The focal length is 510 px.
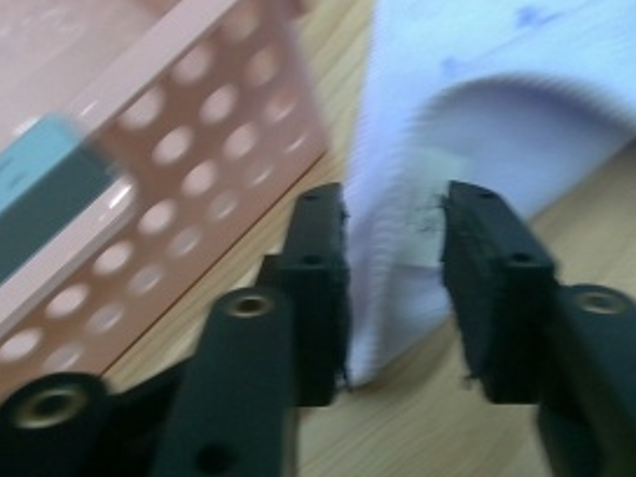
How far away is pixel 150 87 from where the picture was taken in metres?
0.10

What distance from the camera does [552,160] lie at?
0.14m

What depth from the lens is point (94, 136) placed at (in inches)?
3.79

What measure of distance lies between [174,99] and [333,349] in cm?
6.8

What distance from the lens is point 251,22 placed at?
0.385 ft

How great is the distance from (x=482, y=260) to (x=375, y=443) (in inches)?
2.90

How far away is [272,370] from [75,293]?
88mm

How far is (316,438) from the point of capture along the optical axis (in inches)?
5.43

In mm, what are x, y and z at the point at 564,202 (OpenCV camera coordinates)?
(76, -11, 150)

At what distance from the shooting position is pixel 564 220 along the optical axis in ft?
0.48

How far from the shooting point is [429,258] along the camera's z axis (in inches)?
5.02

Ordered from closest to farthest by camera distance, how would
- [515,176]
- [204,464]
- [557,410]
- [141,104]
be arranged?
[204,464] < [557,410] < [141,104] < [515,176]

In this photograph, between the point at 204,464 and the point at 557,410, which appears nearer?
the point at 204,464

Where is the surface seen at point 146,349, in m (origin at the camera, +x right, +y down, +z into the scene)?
(-0.053, 0.035, 0.164)

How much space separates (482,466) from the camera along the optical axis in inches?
4.91

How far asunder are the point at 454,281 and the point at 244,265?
88mm

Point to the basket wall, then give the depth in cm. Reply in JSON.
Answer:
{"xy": [213, 139], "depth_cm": 13.3}

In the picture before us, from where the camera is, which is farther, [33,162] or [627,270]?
[627,270]
